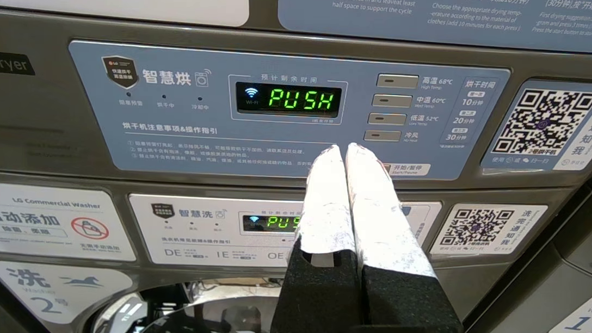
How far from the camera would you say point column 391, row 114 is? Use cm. ~25.1 cm
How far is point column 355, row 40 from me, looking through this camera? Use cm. ~21.3 cm
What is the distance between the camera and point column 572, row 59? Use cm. ~22.9 cm
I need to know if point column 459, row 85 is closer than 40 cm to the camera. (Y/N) Y
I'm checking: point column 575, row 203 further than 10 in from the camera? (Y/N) Y
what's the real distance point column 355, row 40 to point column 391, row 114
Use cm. ~6.4 cm
